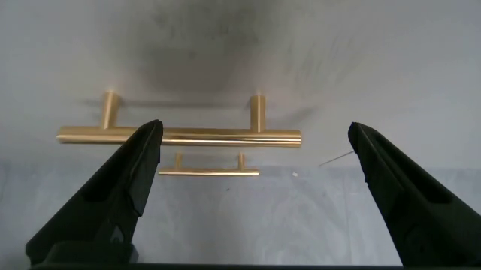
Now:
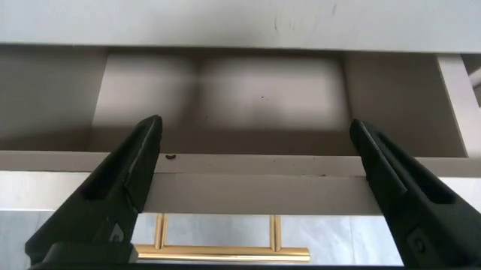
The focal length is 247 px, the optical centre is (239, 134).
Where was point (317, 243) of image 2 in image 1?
[310, 232]
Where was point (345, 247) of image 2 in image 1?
[339, 234]
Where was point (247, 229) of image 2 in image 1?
[234, 218]
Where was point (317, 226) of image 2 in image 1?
[310, 213]
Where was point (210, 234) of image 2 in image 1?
[193, 223]
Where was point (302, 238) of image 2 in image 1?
[294, 227]
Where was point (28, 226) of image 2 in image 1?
out of view
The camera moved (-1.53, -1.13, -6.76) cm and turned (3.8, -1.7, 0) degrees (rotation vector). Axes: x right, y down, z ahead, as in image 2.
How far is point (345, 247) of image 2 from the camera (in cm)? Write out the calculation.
Match in image 1: (339, 234)
Lens distortion: small
Without the rotation = (339, 234) rotated by (-3.8, 1.7, 0) degrees = (351, 255)
Parallax in y = 255 - 247 = 8 px, too small to triangulate
Depth by eye ≈ 58.7 cm
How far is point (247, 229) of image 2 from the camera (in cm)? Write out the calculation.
Match in image 1: (234, 218)
Lens distortion: small
Without the rotation = (234, 218) rotated by (-3.8, 1.7, 0) degrees = (241, 237)
Parallax in y = 237 - 229 = 8 px, too small to triangulate
Depth by eye ≈ 60.9 cm
